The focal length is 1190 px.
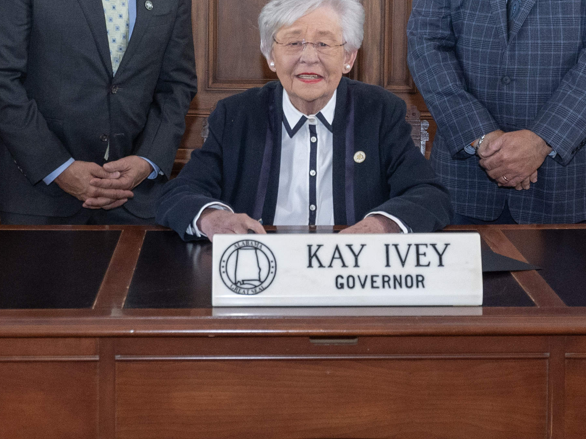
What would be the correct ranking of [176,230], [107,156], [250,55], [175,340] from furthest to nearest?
1. [250,55]
2. [107,156]
3. [176,230]
4. [175,340]

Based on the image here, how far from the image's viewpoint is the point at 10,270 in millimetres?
2051

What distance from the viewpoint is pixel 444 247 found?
182cm

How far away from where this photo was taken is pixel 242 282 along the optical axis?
1805 mm

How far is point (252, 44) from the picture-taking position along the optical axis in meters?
4.18

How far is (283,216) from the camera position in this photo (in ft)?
7.80

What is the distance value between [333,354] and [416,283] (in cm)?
17

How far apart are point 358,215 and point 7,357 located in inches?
33.7

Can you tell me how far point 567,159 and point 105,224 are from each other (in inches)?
41.7

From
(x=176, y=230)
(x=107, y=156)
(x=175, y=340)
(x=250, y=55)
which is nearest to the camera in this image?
(x=175, y=340)

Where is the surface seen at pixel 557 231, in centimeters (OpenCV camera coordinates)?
(53, 2, 239)

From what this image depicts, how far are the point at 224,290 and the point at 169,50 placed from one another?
4.02 ft

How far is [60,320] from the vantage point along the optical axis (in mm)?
1741

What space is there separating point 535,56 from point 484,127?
0.67 ft

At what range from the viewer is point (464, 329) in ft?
5.72

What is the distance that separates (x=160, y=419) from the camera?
1.78 m

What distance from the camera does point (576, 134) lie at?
2627mm

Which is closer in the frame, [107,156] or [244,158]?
[244,158]

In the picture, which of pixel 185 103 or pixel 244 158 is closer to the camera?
pixel 244 158

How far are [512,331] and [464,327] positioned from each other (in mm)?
75

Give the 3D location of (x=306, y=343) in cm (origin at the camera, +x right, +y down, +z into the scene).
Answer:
(2, 18, 177)

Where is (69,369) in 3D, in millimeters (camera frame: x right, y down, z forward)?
(-326, 218, 1754)

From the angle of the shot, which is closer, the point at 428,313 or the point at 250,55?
the point at 428,313
